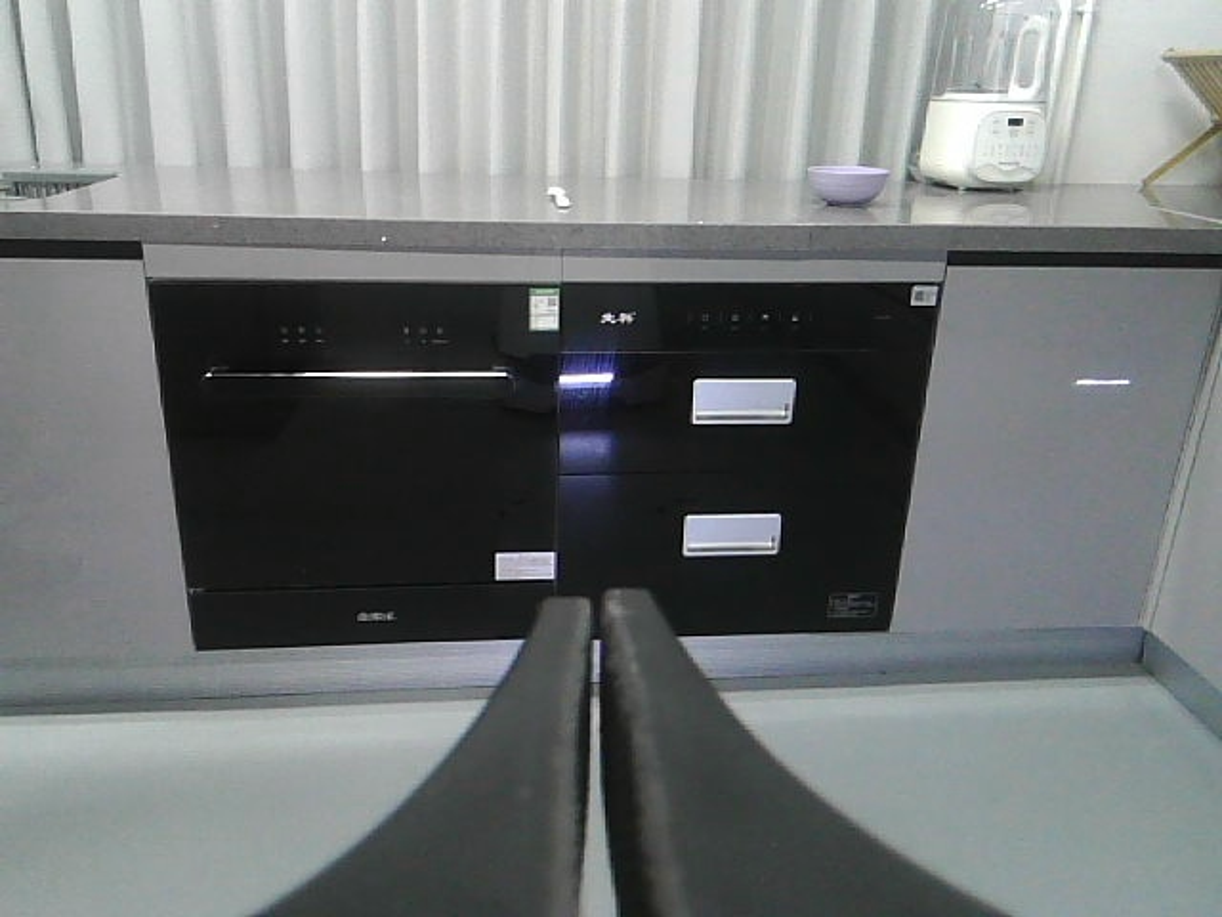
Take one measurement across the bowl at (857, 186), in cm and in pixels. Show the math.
True size ~ 11.4 cm
Edges: (810, 186), (883, 186)
Apparent size = 883 - 810 = 73 px
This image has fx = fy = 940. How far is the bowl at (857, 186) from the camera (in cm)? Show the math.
Distance from the camera = focal length * true size / apparent size = 940 * 11.4 / 73 = 146.8 cm
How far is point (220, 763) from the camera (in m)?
1.474
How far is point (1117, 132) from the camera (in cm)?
201.6
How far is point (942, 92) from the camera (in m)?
1.923
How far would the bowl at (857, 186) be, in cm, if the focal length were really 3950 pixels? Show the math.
Distance from the camera = focal length * true size / apparent size = 3950 * 11.4 / 73 = 616.8 cm
